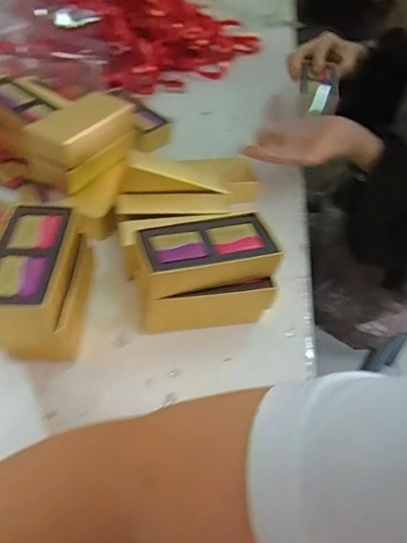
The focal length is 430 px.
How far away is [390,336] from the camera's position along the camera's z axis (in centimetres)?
86.8

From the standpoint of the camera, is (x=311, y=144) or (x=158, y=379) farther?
(x=311, y=144)

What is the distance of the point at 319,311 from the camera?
2.786 ft

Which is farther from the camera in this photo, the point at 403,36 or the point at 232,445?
the point at 403,36

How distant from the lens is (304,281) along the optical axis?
1.542ft

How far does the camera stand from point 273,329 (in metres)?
0.42

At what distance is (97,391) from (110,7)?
65.3cm

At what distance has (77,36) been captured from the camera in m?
0.69

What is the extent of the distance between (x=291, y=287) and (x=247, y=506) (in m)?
0.32

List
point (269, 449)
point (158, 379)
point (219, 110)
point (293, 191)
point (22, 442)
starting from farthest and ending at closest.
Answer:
point (219, 110) → point (293, 191) → point (158, 379) → point (22, 442) → point (269, 449)

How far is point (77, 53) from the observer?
694 millimetres

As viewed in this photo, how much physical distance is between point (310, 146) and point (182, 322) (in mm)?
250

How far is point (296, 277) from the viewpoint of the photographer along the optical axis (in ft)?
1.56

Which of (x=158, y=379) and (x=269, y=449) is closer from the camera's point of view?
(x=269, y=449)

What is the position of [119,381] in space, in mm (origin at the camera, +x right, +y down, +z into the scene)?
(-72, 95, 372)

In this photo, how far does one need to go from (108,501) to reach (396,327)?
79.2 centimetres

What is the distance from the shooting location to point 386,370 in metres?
1.26

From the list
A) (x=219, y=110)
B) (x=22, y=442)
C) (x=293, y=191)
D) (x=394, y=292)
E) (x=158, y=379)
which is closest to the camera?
(x=22, y=442)

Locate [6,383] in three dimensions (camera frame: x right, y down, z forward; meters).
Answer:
(-0.151, 0.086, 0.331)

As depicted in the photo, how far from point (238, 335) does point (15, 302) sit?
200 mm

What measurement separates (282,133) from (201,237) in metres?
0.21

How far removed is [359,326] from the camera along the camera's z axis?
0.84 metres

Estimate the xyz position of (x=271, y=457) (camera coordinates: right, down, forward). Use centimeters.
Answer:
(2.6, 7.1, 16.5)
